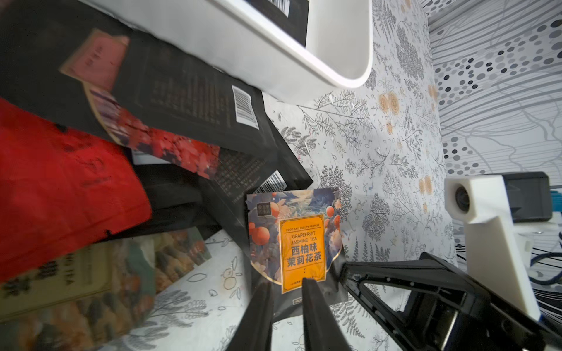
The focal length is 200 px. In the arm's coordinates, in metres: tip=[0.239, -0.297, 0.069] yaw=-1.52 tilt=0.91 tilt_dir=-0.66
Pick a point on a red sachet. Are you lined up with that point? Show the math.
Red sachet: pixel (73, 195)
Going straight down, the gripper lands at: (232, 265)
Offset right in the image ≈ -0.079 m
Offset up in the image ≈ 0.040 m
Image right, in the arm's axes = (cos(yaw), sin(yaw)) = (cos(-1.52), sin(-1.52)) = (0.051, -0.999)
Image up, in the arm's axes = (-sin(yaw), cos(yaw)) = (0.999, 0.051)
Move = offset right × image right + offset up × image up = -0.079 × (0.051, -0.999) + 0.040 × (0.999, 0.051) = (0.036, 0.081) m
New position = tip + move = (0.239, -0.297) + (0.036, 0.081) = (0.275, -0.216) m
Length of the move = √(0.036² + 0.081²) = 0.089 m
Lined up (within 0.02 m)? 0.089 ≥ 0.02, so no
